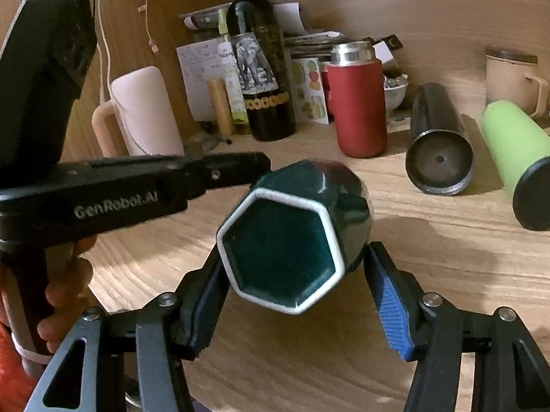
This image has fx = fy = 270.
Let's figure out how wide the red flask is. 2.4 inches
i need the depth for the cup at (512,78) 10.3 inches
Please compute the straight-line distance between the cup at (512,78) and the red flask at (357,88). 9.4 inches
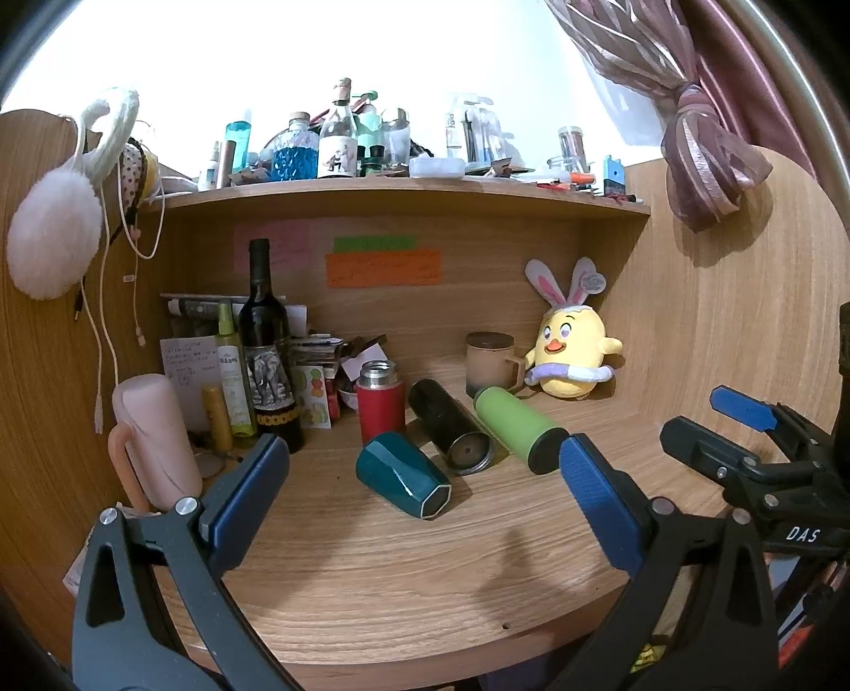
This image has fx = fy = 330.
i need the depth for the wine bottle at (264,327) 14.8 inches
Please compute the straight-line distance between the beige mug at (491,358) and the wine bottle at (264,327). 14.8 inches
